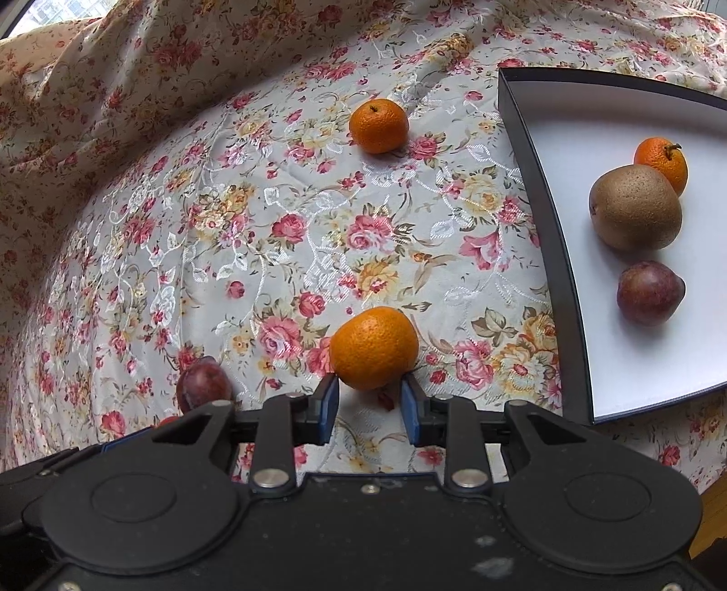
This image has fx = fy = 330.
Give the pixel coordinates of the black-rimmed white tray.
[545, 237]
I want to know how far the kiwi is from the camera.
13.0 centimeters
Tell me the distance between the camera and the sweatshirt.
not found
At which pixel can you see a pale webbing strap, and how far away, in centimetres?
not in this picture
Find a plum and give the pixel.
[650, 292]
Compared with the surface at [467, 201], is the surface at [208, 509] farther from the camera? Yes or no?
no
